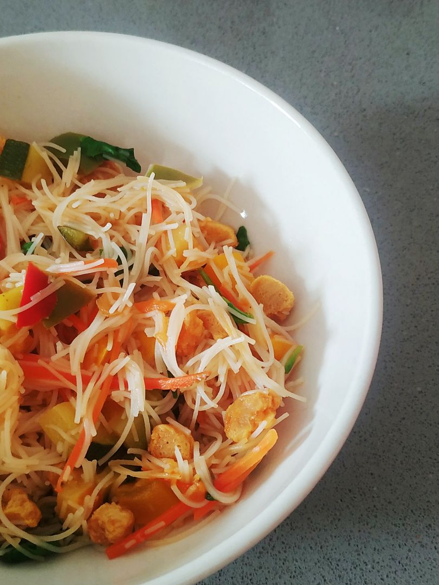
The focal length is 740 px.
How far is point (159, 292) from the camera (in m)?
0.277
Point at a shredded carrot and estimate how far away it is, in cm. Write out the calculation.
Location: (150, 382)
Edge pixels: (20, 366), (205, 379)
Size in pixels = sqrt((205 - 20)^2 + (379 - 366)^2) = 185 px
Physical size: about 6.4 cm
Distance = focal length * physical size / size in pixels = 740 * 6.4 / 185 = 25.6 cm
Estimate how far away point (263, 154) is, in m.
0.282
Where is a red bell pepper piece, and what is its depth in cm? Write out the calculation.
Location: (29, 291)
Edge pixels: (31, 326), (38, 268)
Size in pixels = sqrt((38 - 31)^2 + (326 - 268)^2) = 58 px
Physical size: about 2.0 cm
Distance = focal length * physical size / size in pixels = 740 * 2.0 / 58 = 25.5 cm
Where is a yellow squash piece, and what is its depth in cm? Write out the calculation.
Location: (68, 425)
Edge pixels: (40, 416), (115, 441)
Size in pixels = sqrt((115 - 40)^2 + (441 - 416)^2) = 79 px
Physical size: about 2.7 cm
Distance = focal length * physical size / size in pixels = 740 * 2.7 / 79 = 25.3 cm
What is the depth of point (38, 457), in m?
0.251
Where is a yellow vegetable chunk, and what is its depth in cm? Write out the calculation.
Location: (145, 499)
Edge pixels: (112, 498), (179, 500)
Size in pixels = sqrt((179 - 112)^2 + (500 - 498)^2) = 67 px
Physical size: about 2.2 cm
Distance = focal length * physical size / size in pixels = 740 * 2.2 / 67 = 24.3 cm
